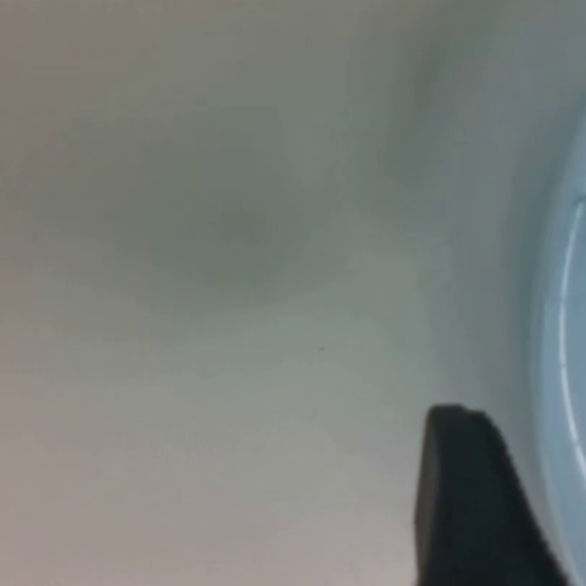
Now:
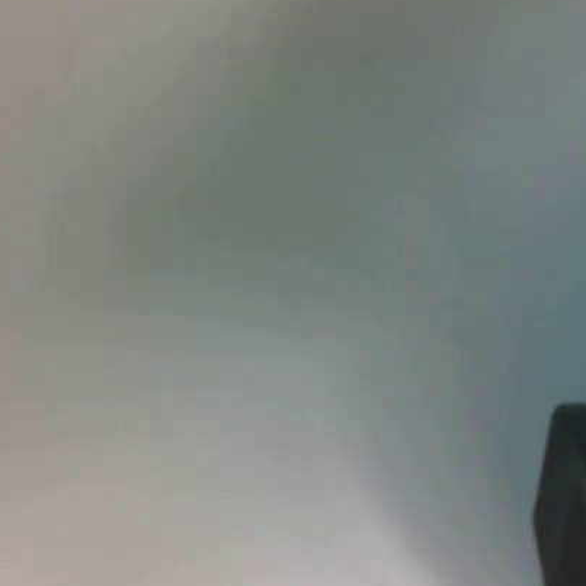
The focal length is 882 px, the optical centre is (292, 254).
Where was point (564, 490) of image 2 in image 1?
on the gripper
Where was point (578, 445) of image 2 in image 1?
on the gripper
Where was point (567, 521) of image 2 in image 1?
on the gripper
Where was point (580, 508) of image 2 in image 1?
on the gripper
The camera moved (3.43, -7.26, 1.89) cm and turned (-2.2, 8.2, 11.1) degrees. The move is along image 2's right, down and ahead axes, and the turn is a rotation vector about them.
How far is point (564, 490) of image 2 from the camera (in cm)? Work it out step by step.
In image 1: it moves with the camera, so can't triangulate
Depth ≈ 10.6 cm
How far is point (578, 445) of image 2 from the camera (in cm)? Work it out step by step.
In image 1: it moves with the camera, so can't triangulate
Depth ≈ 10.3 cm
